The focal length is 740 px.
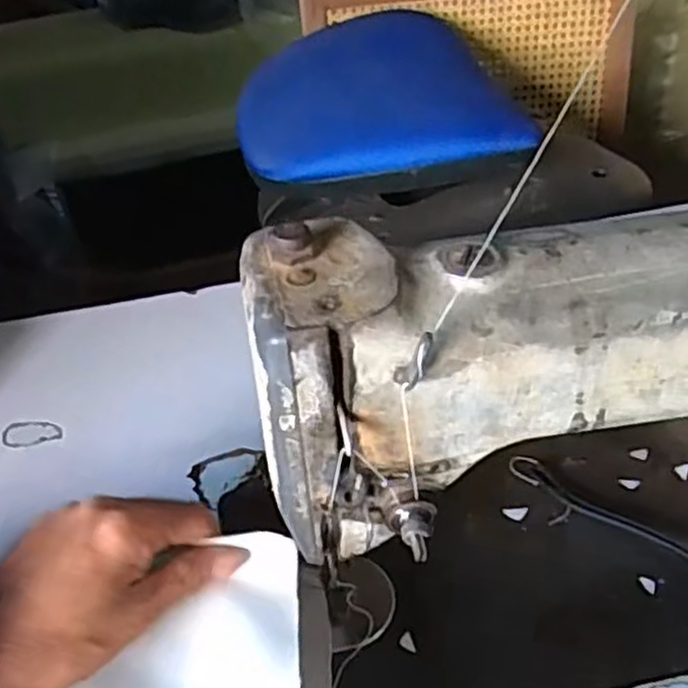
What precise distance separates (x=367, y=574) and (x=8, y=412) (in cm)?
32.2

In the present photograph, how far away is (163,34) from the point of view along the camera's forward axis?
1.648 metres

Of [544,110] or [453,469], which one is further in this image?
[544,110]

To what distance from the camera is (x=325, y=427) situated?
0.963 ft

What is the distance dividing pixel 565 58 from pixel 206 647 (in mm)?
1075

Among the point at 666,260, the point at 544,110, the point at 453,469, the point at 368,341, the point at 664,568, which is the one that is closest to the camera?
the point at 368,341

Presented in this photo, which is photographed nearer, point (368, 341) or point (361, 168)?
point (368, 341)

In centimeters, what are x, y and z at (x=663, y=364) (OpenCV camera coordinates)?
(13.0, 0.9, 30.4)

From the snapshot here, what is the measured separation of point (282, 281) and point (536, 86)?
1.037 metres

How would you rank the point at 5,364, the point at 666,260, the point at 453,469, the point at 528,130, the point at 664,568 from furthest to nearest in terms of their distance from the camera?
the point at 528,130 → the point at 5,364 → the point at 664,568 → the point at 453,469 → the point at 666,260

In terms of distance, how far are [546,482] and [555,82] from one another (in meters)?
0.874

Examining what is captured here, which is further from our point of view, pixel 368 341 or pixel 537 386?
pixel 537 386

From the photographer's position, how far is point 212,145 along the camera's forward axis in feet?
5.744

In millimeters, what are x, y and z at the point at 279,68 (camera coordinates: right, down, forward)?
(-81, -345, 949)

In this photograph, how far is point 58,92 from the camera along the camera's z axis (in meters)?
1.633

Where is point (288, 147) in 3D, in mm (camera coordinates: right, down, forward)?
(-65, -226, 870)

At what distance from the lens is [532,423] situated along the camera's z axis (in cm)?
31.3

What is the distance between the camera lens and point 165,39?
1.645 meters

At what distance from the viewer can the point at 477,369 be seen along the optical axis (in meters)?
0.287

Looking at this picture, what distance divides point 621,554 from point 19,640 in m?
0.342

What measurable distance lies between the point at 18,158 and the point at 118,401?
1307mm

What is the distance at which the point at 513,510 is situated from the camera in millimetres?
483

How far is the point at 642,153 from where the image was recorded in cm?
163.5
